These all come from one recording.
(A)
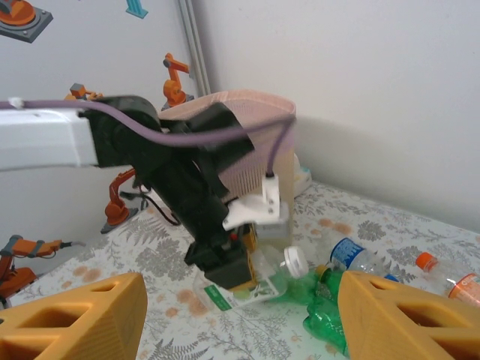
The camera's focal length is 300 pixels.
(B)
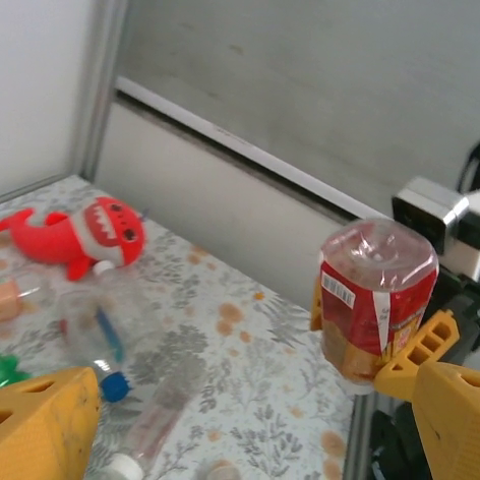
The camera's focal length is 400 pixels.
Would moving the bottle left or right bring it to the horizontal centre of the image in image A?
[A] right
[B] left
B
